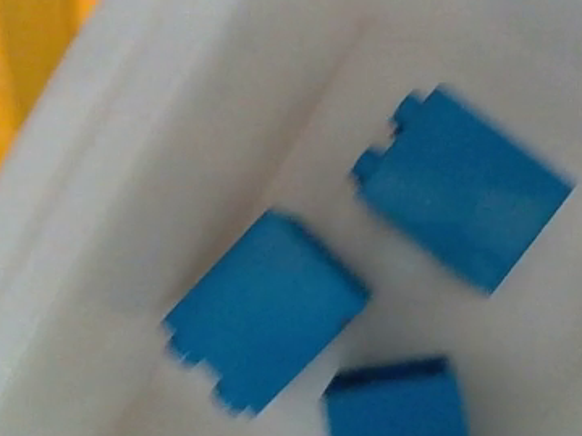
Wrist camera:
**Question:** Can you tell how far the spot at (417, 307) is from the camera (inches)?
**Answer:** 6.7 in

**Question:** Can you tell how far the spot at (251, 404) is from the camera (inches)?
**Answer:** 5.7 in

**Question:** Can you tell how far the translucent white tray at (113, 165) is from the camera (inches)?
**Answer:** 4.3 in

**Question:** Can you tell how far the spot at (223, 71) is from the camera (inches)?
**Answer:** 4.5 in

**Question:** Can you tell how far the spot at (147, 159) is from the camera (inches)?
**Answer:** 4.3 in

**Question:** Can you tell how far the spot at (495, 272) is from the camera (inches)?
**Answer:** 5.4 in

